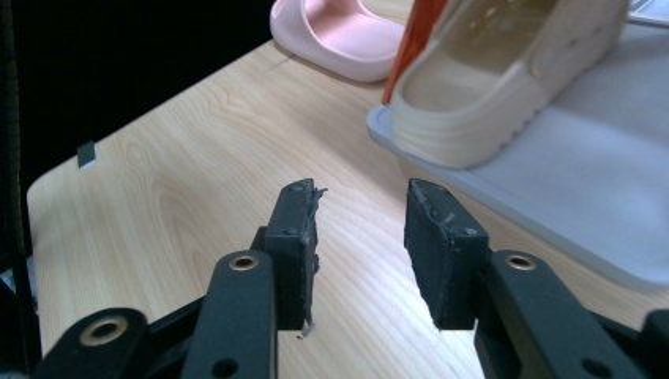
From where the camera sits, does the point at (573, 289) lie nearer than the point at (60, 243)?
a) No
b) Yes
b
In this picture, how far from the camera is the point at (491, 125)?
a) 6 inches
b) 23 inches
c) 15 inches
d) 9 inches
d
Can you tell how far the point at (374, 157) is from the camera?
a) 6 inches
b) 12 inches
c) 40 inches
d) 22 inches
b
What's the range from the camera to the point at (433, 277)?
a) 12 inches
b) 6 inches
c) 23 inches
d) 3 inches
d
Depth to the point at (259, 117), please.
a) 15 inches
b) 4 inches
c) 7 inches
a
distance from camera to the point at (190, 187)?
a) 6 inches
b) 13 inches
b
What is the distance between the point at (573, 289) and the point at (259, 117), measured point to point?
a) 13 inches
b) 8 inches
a
